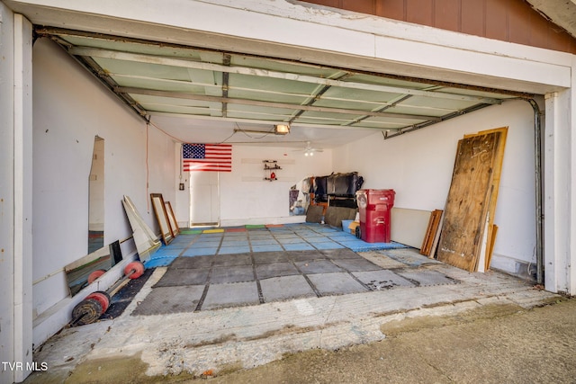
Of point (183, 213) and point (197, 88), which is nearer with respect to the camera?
point (197, 88)

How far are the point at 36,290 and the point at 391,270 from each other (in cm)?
426

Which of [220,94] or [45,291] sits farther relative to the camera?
[220,94]

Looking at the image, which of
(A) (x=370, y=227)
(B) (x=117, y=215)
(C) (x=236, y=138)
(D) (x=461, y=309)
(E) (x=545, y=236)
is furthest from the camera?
(C) (x=236, y=138)

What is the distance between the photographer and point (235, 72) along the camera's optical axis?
2.55m

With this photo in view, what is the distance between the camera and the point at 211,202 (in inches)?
337

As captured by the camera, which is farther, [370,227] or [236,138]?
[236,138]

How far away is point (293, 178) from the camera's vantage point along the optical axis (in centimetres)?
936

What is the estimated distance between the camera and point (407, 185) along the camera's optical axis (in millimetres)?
5648

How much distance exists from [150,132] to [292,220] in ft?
19.0

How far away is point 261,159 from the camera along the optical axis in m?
8.95

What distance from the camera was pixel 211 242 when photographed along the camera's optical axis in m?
5.81

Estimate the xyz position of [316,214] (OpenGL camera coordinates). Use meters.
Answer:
(1.12, -0.89, -8.90)

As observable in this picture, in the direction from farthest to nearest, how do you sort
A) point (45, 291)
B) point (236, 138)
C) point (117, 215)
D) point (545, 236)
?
1. point (236, 138)
2. point (117, 215)
3. point (545, 236)
4. point (45, 291)

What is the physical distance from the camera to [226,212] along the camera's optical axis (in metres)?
8.69

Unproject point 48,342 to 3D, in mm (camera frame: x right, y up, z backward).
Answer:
(-2062, -1292, -1940)

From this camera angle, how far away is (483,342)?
1936 millimetres

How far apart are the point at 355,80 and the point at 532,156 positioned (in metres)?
2.87

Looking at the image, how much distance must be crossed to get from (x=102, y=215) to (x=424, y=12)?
4601 millimetres

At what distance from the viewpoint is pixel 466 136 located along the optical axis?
13.8 feet

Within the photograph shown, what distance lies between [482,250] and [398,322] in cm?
249

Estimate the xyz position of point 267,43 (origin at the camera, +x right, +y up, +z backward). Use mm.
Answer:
(-172, 1260, -1914)

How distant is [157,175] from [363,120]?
5320 millimetres
